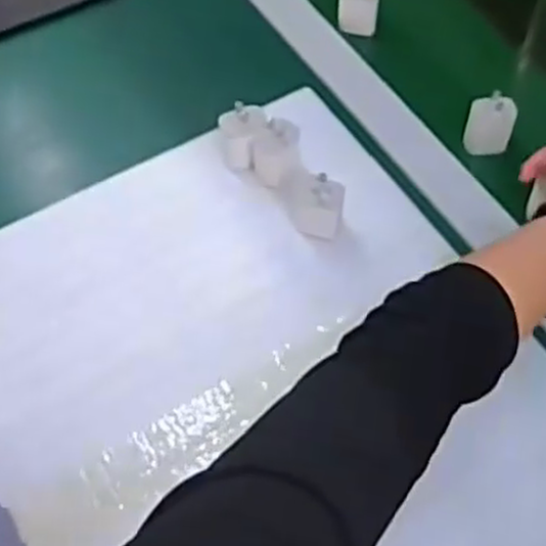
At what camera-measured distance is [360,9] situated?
2.692ft

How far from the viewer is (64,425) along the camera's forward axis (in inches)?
24.46

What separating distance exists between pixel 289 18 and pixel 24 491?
531 millimetres

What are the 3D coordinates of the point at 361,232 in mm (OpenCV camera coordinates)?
(78, -34, 683)

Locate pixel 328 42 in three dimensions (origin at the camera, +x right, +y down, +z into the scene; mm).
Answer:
(59, -233, 813)

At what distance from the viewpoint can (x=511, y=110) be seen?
0.714 meters

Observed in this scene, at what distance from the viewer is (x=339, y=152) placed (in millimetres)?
750

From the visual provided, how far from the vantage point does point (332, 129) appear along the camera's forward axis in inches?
30.21

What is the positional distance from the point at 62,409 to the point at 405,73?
50.7cm

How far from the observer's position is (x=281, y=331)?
65.6cm

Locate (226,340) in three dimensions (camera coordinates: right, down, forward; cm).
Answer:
(-3.7, 5.8, 66.2)

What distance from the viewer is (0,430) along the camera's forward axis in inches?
24.01

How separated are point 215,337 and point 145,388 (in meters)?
0.070

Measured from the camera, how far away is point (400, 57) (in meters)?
0.863

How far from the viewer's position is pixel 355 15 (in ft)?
2.708

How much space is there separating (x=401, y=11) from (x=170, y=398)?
0.489m
